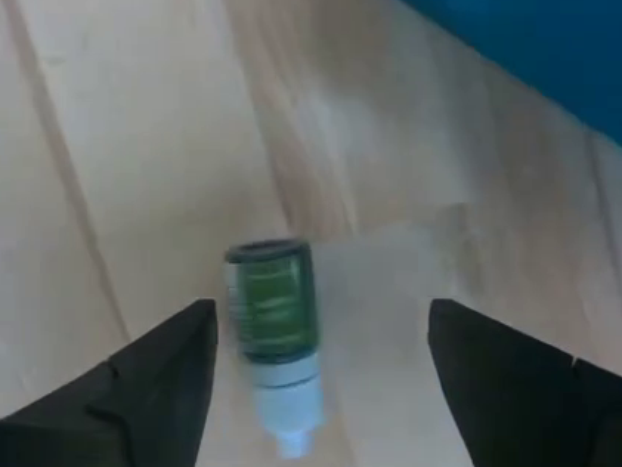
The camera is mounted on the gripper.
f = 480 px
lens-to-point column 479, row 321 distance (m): 0.093
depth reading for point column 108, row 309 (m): 0.111
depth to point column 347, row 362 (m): 0.120
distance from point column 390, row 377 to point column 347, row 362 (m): 0.012
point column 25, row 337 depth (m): 0.109
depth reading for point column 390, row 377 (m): 0.122
